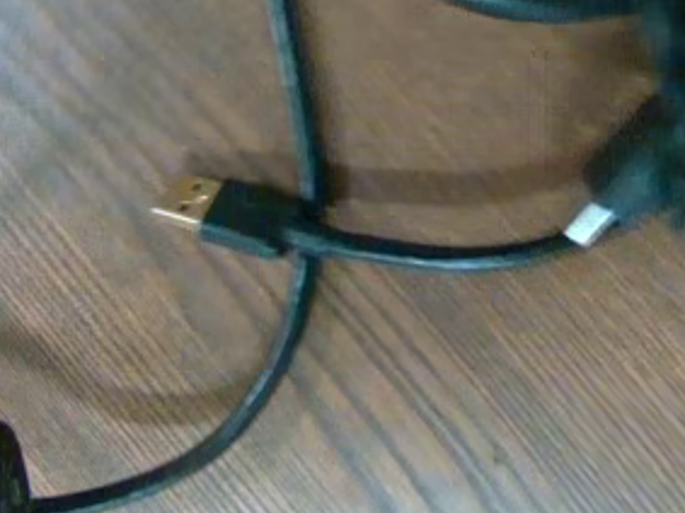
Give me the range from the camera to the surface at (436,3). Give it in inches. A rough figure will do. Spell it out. Seven inches.
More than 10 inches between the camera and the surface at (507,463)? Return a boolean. False
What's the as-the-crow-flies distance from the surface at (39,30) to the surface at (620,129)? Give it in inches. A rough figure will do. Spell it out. Six inches.
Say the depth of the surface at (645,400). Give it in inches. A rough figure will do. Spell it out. Seven inches.
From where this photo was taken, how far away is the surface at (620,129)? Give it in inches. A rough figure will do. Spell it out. Seven inches.
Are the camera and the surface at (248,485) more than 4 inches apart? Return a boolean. True
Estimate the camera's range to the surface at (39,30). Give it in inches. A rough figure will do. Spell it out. Eight inches.
